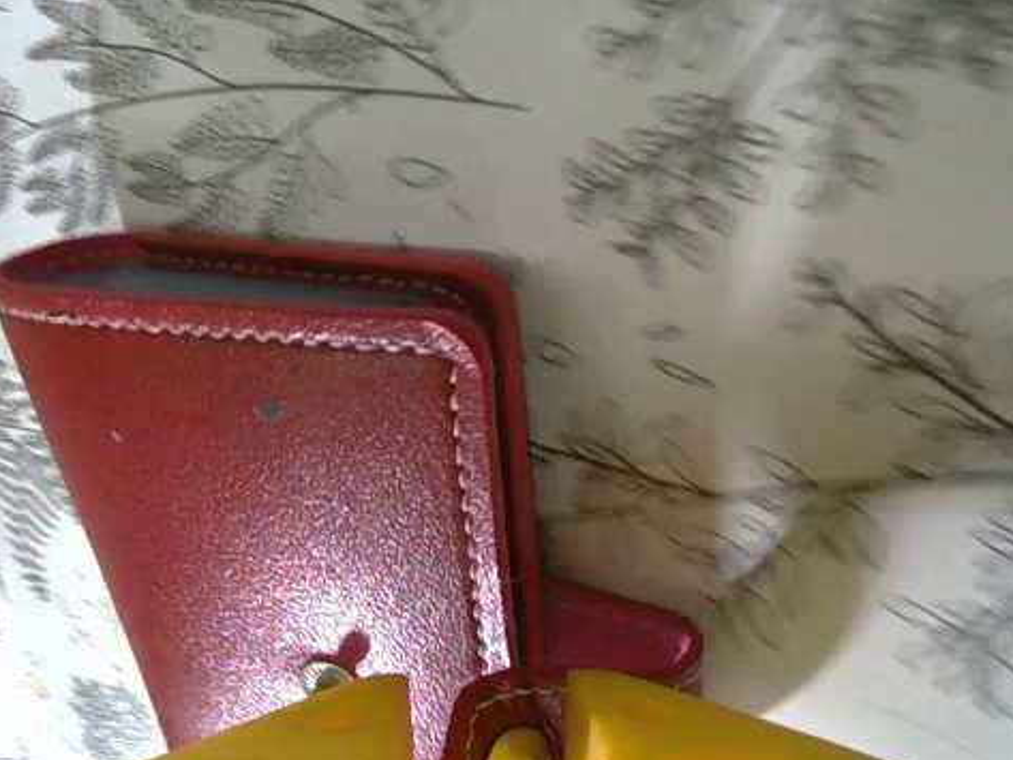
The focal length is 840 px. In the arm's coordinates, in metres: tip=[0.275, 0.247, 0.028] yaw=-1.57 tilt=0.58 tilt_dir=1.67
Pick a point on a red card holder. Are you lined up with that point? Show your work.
Red card holder: at (288, 424)
Spot straight below the gripper: (492, 711)
Offset right in the image ~ -0.030 m
Offset up in the image ~ 0.027 m
Image right, in the arm's axes = (cos(yaw), sin(yaw)) = (cos(-1.57), sin(-1.57)) = (0.001, -1.000)
Image up, in the arm's axes = (-sin(yaw), cos(yaw)) = (1.000, 0.001)
Move = offset right * image right + offset up * image up = -0.030 * (0.001, -1.000) + 0.027 * (1.000, 0.001) = (0.027, 0.030) m
Goal = tip + move = (0.275, 0.247) + (0.027, 0.030) = (0.302, 0.277) m
Length of the move = sqrt(0.027**2 + 0.030**2) = 0.040 m
Lined up (within 0.02 m)? 0.040 >= 0.02, so no
